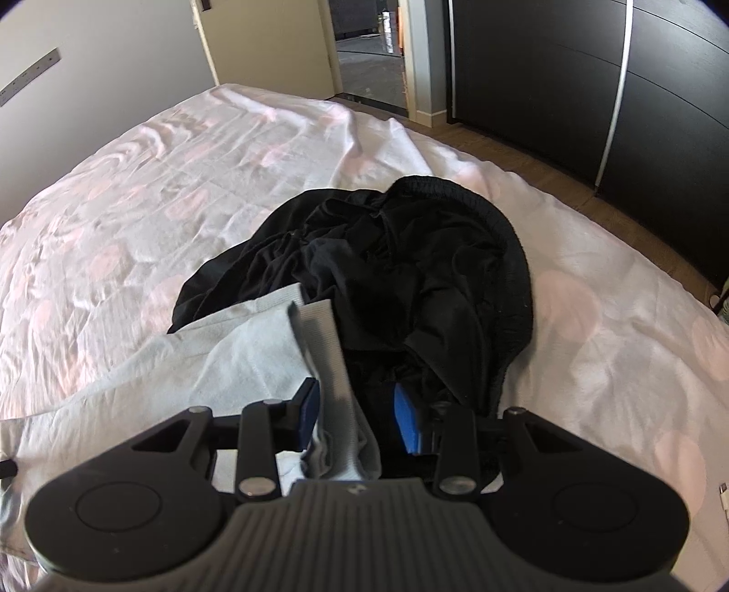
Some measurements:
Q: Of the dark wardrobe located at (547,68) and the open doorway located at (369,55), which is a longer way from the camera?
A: the open doorway
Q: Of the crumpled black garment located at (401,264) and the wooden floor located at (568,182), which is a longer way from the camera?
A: the wooden floor
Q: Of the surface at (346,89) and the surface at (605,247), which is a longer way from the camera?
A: the surface at (346,89)
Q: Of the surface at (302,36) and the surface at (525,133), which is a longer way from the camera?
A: the surface at (302,36)
